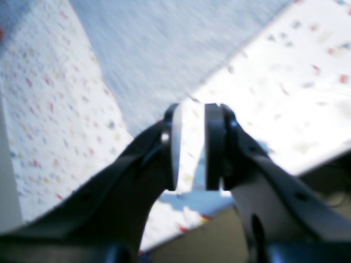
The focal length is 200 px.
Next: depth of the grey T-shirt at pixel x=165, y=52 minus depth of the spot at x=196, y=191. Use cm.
3.8
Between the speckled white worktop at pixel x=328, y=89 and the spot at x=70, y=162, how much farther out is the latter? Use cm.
22.3
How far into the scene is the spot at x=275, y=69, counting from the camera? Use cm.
19.2
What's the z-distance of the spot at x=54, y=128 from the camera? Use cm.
42.6
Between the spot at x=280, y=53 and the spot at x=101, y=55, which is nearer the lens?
spot at x=280, y=53
